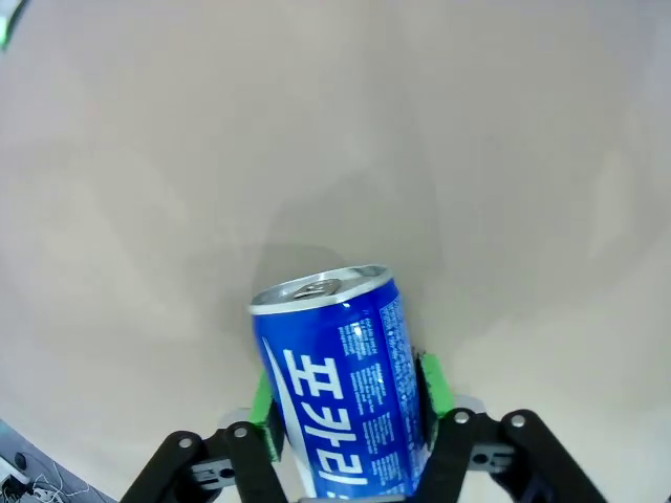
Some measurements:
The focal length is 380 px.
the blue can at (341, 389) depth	10 centimeters
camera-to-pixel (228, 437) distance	10 centimeters
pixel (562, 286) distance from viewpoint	16 centimeters
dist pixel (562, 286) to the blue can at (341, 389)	12 centimeters
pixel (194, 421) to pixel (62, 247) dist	11 centimeters
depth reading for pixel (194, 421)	16 centimeters
